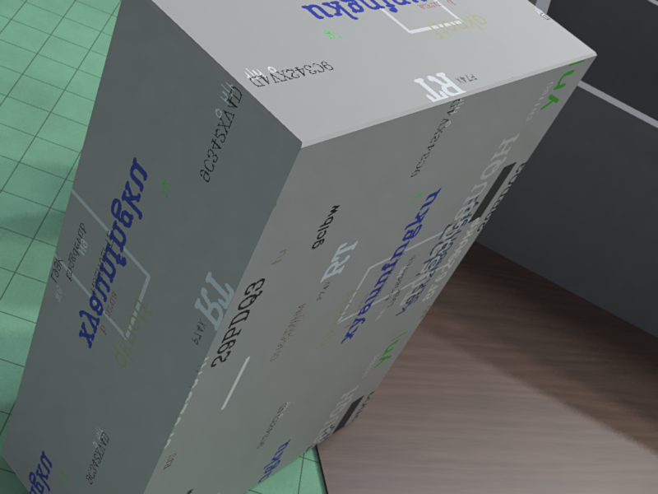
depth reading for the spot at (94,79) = 54.9 cm
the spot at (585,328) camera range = 55.2 cm
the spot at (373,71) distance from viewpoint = 23.8 cm
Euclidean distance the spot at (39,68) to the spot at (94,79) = 3.2 cm
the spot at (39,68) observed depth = 53.6 cm
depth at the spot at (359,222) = 25.9 cm
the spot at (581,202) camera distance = 53.8 cm
